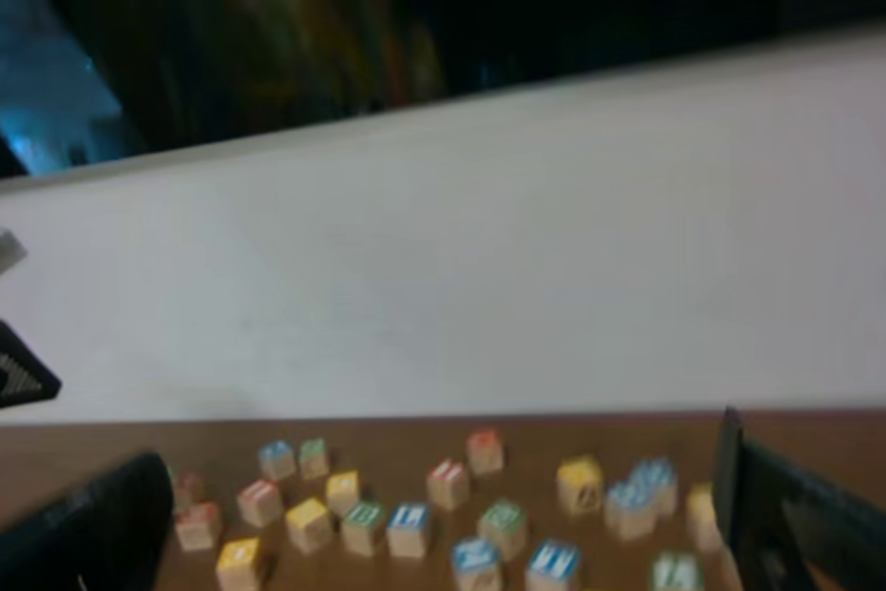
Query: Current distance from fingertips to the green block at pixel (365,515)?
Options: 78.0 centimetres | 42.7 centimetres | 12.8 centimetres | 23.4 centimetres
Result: 42.7 centimetres
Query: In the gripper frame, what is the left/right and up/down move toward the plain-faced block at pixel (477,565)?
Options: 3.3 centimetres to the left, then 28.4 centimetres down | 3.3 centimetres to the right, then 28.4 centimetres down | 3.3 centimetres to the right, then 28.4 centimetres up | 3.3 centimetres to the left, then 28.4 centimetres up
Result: 3.3 centimetres to the right, then 28.4 centimetres down
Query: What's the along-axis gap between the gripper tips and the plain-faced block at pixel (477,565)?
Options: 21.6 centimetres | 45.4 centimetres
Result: 21.6 centimetres
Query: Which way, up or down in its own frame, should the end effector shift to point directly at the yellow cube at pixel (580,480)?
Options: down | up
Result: down
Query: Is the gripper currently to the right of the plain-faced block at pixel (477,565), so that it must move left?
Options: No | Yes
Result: No
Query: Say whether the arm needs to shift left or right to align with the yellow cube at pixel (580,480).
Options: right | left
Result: right
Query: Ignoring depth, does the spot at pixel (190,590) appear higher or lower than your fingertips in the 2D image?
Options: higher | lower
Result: lower
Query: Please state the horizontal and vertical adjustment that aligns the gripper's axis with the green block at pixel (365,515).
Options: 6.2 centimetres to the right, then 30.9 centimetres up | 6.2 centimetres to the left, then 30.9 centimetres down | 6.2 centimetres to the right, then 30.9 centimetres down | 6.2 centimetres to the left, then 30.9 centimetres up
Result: 6.2 centimetres to the left, then 30.9 centimetres down
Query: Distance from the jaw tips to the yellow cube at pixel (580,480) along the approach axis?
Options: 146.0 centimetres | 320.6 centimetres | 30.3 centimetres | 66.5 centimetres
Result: 30.3 centimetres
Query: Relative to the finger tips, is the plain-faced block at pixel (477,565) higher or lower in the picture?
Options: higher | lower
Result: lower
